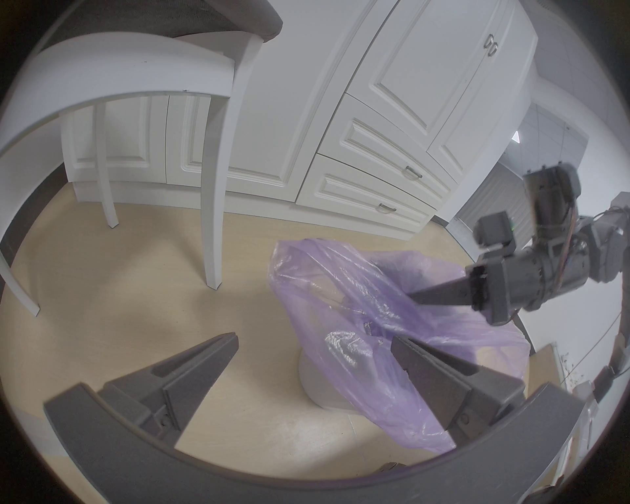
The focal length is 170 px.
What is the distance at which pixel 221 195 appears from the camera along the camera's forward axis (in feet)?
0.676

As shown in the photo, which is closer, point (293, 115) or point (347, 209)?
point (293, 115)

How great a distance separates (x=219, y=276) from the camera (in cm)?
32.8

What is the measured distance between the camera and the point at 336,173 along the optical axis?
51.4cm

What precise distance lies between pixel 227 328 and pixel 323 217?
0.501 m

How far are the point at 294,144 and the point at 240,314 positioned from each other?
0.443 m

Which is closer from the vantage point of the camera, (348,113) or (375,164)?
(348,113)

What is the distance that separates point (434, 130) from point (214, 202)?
2.387 feet

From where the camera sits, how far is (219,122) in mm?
135

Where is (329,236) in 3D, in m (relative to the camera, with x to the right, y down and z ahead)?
(0.055, -0.067, 0.665)

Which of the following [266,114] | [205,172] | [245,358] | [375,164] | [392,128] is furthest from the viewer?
[375,164]

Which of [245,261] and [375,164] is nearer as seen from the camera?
[245,261]

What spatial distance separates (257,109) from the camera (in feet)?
1.039

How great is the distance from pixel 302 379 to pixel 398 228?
2.768 ft

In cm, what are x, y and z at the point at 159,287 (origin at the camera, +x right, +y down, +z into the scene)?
(-32.8, 7.3, 27.8)

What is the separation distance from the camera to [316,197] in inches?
22.34

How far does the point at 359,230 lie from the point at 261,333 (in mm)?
621

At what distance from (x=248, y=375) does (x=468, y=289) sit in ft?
1.115

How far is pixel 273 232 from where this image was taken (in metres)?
0.545

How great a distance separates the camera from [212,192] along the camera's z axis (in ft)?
0.628

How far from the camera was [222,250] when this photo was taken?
41.8 cm

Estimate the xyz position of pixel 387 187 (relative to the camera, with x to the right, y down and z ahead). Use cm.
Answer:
(28.2, -25.6, 61.3)

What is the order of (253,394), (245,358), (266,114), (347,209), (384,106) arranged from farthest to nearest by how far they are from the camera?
(347,209) > (384,106) > (266,114) > (245,358) > (253,394)
